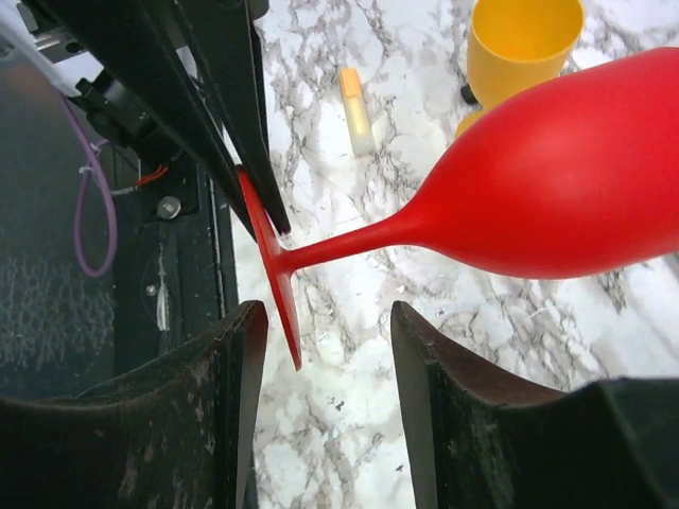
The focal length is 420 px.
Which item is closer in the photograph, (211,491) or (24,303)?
(211,491)

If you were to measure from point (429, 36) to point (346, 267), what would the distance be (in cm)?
32.2

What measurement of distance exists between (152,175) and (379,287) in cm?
31.4

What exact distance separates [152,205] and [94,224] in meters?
0.08

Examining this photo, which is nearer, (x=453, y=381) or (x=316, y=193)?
(x=453, y=381)

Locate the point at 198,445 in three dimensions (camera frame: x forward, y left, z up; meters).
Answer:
(0.079, 0.028, -0.036)

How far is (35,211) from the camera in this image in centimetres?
53.1

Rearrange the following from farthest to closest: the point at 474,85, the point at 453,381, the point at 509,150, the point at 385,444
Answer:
the point at 385,444, the point at 474,85, the point at 509,150, the point at 453,381

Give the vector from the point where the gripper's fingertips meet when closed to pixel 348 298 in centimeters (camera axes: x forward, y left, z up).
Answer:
(29.2, -1.2, -2.4)

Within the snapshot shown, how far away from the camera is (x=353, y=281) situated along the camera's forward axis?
1.463 feet

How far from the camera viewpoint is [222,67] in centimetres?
10.8

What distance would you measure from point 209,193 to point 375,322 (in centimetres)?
25.5

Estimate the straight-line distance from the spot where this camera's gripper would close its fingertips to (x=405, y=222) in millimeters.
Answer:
44

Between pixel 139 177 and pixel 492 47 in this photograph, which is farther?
pixel 139 177

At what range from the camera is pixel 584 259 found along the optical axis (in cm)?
14.2

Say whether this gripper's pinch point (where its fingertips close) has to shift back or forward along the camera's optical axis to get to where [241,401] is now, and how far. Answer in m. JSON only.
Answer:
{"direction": "back", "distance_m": 0.040}

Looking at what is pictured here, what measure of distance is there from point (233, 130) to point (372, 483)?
0.37 metres

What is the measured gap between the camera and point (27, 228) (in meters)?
0.53

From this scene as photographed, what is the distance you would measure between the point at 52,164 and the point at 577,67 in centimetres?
67.6

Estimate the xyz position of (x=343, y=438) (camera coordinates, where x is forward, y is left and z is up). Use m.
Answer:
(0.400, 0.000, -0.175)

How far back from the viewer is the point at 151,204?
1.663ft

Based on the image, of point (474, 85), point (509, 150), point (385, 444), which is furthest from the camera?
point (385, 444)

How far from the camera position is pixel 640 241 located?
0.14 metres

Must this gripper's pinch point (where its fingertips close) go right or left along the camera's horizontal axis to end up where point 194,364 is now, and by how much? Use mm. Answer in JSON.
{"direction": "left", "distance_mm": 26}

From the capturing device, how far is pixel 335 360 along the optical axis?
424mm

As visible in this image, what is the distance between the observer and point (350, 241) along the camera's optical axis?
0.15 meters

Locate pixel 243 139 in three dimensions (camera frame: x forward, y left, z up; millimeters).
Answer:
(122, 29, 35)
